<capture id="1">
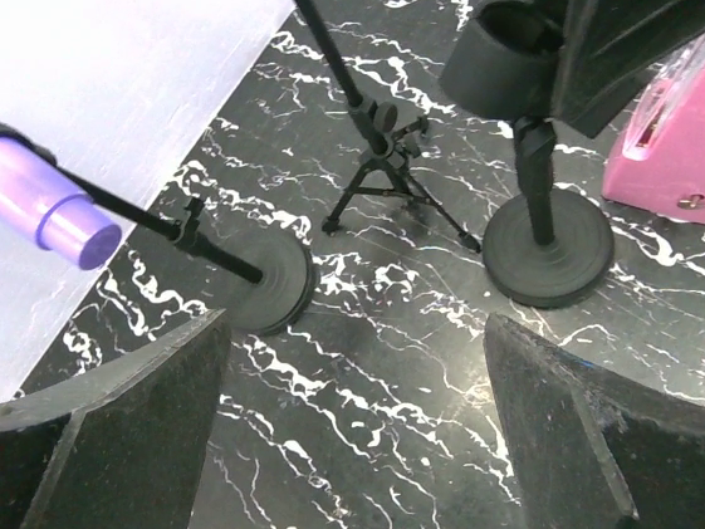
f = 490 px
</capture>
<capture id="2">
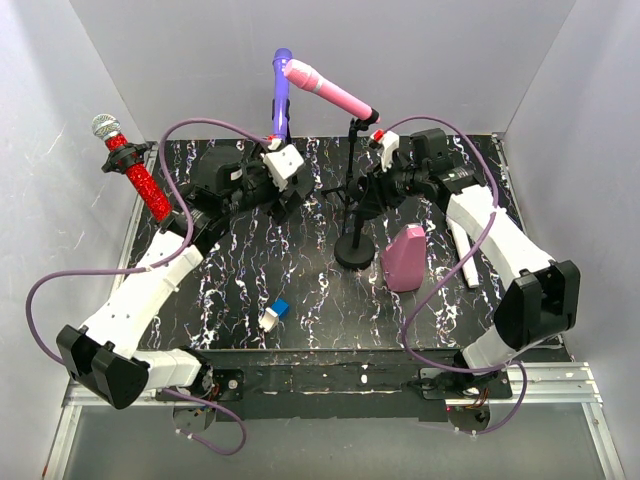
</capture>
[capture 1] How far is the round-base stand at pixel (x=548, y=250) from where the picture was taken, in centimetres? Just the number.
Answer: 41.8
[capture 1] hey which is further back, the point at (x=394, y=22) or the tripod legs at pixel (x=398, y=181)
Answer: point at (x=394, y=22)
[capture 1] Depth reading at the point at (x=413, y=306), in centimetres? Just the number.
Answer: 46.5
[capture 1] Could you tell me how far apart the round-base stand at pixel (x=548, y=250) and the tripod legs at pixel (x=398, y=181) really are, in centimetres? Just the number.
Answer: 14.5
